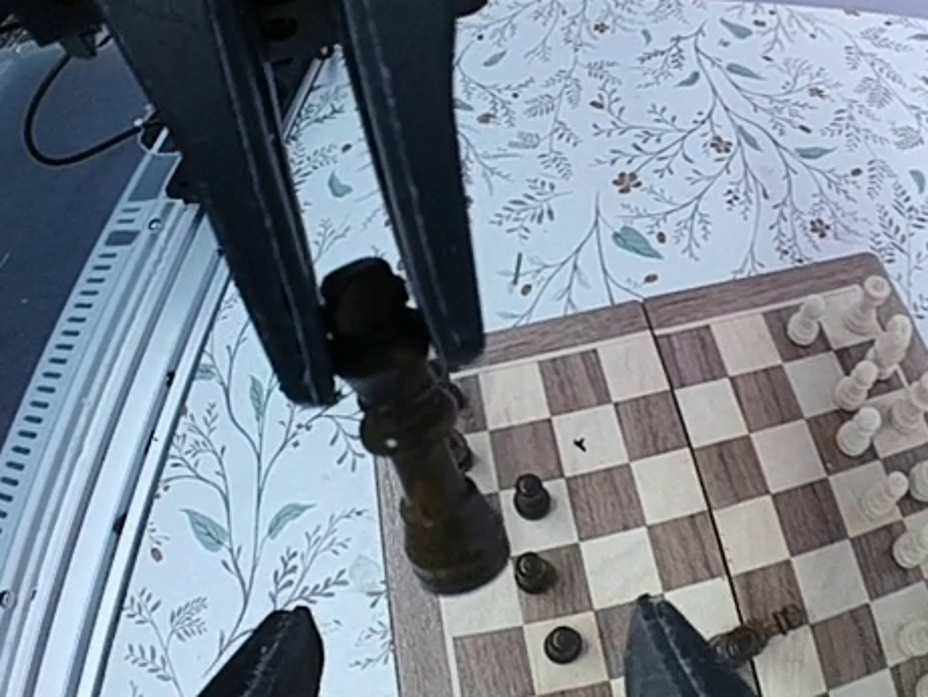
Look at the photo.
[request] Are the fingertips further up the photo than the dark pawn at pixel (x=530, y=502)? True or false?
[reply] False.
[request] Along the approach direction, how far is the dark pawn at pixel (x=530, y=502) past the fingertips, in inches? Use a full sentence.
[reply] The axial distance from the jaws to the dark pawn at pixel (x=530, y=502) is 5.9 inches.
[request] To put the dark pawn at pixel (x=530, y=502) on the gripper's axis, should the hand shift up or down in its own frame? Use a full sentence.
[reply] In the tool frame, the vertical direction toward the dark pawn at pixel (x=530, y=502) is down.
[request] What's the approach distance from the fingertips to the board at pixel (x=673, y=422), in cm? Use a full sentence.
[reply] Ignoring sideways offset, the board at pixel (x=673, y=422) is ahead of the fingertips along the approach axis by 18.3 centimeters.
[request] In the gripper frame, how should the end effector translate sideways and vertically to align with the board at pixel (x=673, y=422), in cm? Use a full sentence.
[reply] The alignment correction needed for the board at pixel (x=673, y=422) in the gripper's own frame is 9.7 centimeters right and 9.6 centimeters down.
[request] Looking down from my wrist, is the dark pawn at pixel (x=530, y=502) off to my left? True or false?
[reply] false
